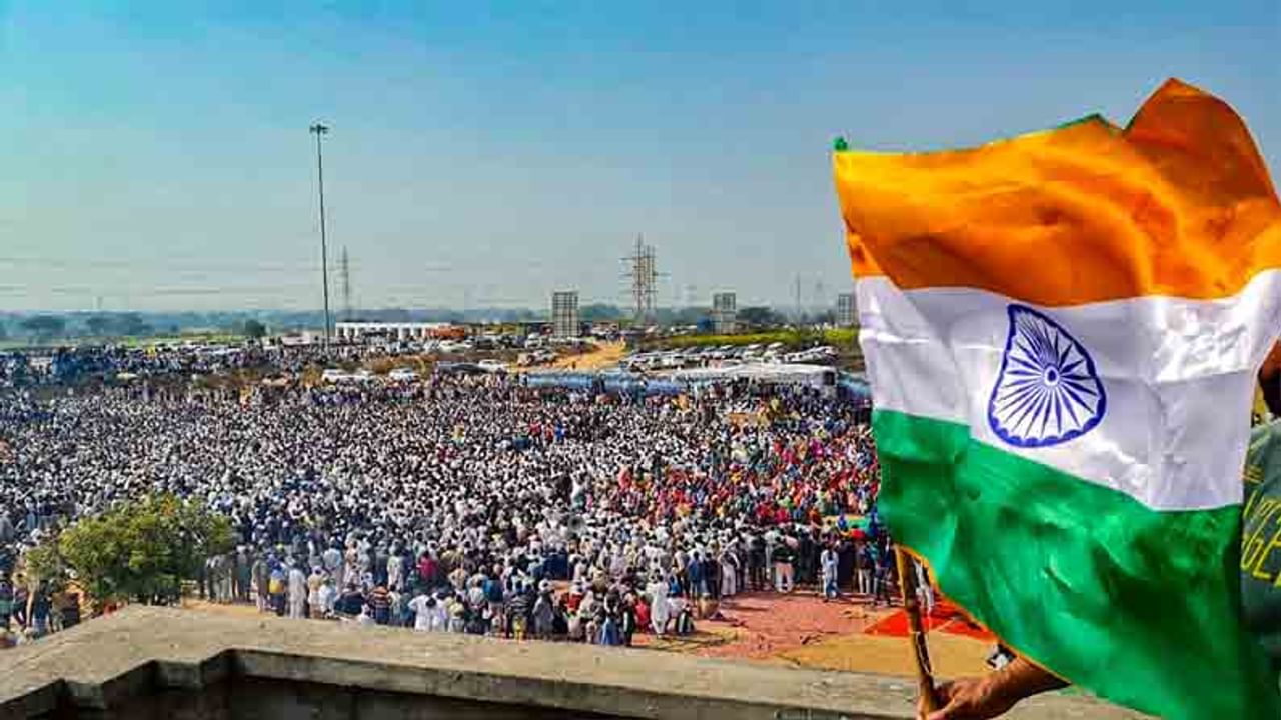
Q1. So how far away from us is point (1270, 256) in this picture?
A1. 271 cm

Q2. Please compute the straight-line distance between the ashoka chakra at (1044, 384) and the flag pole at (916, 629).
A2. 44 cm

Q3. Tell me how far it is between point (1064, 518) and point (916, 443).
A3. 26 cm

